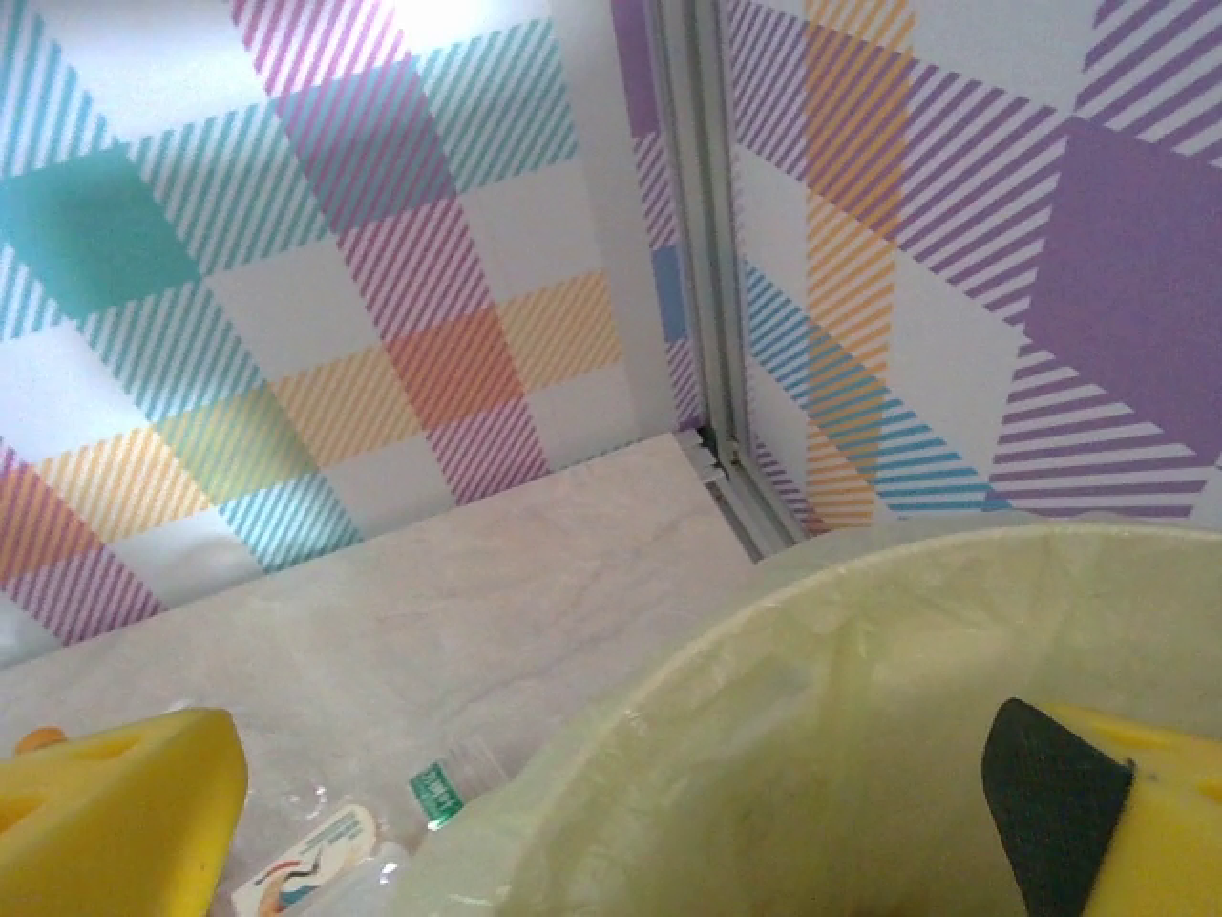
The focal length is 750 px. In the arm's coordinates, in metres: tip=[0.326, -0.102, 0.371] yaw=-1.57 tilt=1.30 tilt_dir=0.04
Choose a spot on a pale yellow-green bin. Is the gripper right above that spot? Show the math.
Pale yellow-green bin: at (802, 688)
Spot straight below the gripper: below the image
Error right in the image ~ 0.036 m
Error up in the image ~ 0.061 m
Image right, in the arm's axes = (cos(yaw), sin(yaw)) = (cos(-1.57), sin(-1.57)) = (0.001, -1.000)
Image up, in the arm's axes = (-sin(yaw), cos(yaw)) = (1.000, 0.001)
Move = error right * image right + error up * image up = 0.036 * (0.001, -1.000) + 0.061 * (1.000, 0.001) = (0.061, -0.036) m
Goal = tip + move = (0.326, -0.102) + (0.061, -0.036) = (0.387, -0.138) m
Distance to move = sqrt(0.061**2 + (-0.036)**2) = 0.071 m
Lined up (within 0.02 m)? 0.071 >= 0.02, so no
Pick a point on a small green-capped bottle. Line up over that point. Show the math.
Small green-capped bottle: at (438, 793)
Spot straight below the gripper: below the image
Error right in the image ~ -0.149 m
Error up in the image ~ 0.145 m
Image right, in the arm's axes = (cos(yaw), sin(yaw)) = (cos(-1.57), sin(-1.57)) = (0.001, -1.000)
Image up, in the arm's axes = (-sin(yaw), cos(yaw)) = (1.000, 0.001)
Move = error right * image right + error up * image up = -0.149 * (0.001, -1.000) + 0.145 * (1.000, 0.001) = (0.145, 0.149) m
Goal = tip + move = (0.326, -0.102) + (0.145, 0.149) = (0.471, 0.047) m
Distance to move = sqrt(0.145**2 + 0.149**2) = 0.208 m
Already lined up (within 0.02 m)? 0.208 >= 0.02, so no
